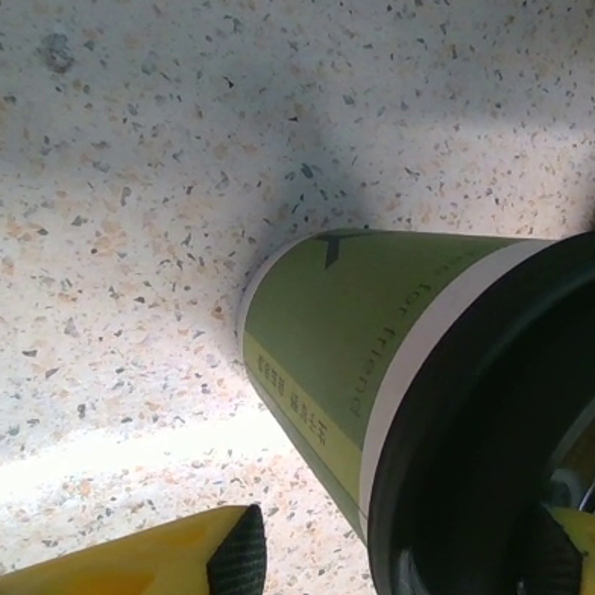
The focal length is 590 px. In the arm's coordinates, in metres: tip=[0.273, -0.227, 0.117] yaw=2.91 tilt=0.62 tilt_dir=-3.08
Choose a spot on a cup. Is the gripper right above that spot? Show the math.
Cup: pixel (342, 337)
Going straight down, the gripper lands at: (393, 536)
Gap right in the image ≈ 0.009 m (measured parallel to the ground, though from here the point appears left of the landing spot)
Gap up in the image ≈ 0.022 m
Image right, in the arm's axes = (cos(yaw), sin(yaw)) = (cos(2.91), sin(2.91)) = (-0.973, 0.230)
Image up, in the arm's axes = (-sin(yaw), cos(yaw)) = (-0.230, -0.973)
Move = gap right · image right + gap up · image up = 0.009 · (-0.973, 0.230) + 0.022 · (-0.230, -0.973) = (-0.014, -0.019) m
New position = tip + move = (0.273, -0.227) + (-0.014, -0.019) = (0.259, -0.246) m
Distance to move = √((-0.014)² + (-0.019)²) = 0.024 m
Lined up (within 0.02 m)? 0.024 ≥ 0.02, so no
